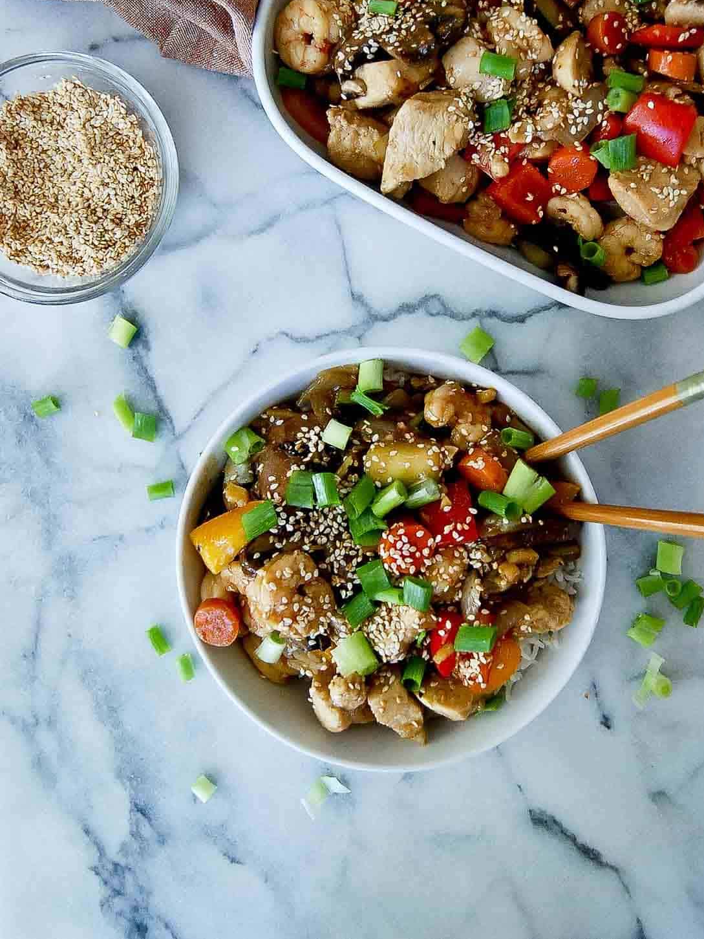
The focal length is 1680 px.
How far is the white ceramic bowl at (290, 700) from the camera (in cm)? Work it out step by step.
Endpoints: (175, 558), (605, 558)
Actual size ≈ 16.0 cm
Apparent size = 605 - 175 = 430 px
Distance from the camera = focal length * actual size / apparent size = 1680 * 16.0 / 430 = 62.5 cm
